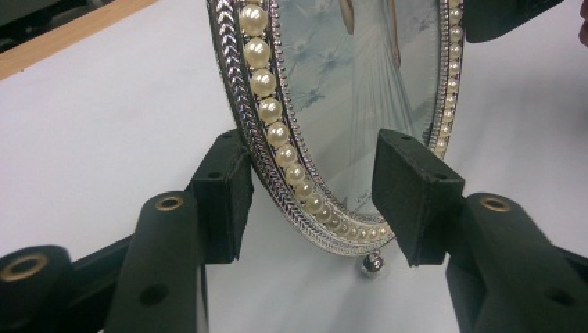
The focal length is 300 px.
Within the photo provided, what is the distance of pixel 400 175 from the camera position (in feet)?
0.29

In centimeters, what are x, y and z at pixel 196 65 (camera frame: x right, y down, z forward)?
(-9.2, -9.4, 28.1)

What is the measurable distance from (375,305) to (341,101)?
100mm

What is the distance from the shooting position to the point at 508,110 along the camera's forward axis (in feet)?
0.78

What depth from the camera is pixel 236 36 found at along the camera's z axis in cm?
7.7

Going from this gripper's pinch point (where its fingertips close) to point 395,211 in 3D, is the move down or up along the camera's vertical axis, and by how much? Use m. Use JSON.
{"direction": "down", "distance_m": 0.018}

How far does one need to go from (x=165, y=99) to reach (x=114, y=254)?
0.686 feet

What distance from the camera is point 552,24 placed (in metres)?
0.33

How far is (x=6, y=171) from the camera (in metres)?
0.20

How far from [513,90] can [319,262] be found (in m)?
0.23

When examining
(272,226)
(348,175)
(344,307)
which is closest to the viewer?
(348,175)

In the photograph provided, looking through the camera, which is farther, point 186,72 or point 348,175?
point 186,72

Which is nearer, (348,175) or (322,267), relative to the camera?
(348,175)

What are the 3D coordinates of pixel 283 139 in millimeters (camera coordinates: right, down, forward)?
(-3, -8, 87)

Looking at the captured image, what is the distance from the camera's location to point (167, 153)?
0.690ft

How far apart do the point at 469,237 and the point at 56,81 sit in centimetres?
33.5

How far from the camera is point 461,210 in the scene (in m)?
0.07

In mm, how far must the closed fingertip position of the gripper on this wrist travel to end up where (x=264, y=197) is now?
86

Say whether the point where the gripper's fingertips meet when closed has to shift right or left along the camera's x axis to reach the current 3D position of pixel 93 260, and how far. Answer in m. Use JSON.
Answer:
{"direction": "left", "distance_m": 0.048}

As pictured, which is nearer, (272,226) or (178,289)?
(178,289)

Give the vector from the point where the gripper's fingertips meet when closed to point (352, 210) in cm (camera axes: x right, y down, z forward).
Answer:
(1.7, 2.1, 0.4)

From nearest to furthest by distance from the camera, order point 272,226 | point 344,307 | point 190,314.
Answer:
point 190,314 < point 344,307 < point 272,226

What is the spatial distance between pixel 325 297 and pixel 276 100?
10.7 cm

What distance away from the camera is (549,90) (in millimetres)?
252

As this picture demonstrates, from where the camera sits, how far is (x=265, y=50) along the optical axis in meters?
0.08

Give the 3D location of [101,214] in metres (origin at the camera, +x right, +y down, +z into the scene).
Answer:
(-0.115, 0.029, 0.179)

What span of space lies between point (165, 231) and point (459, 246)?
0.226ft
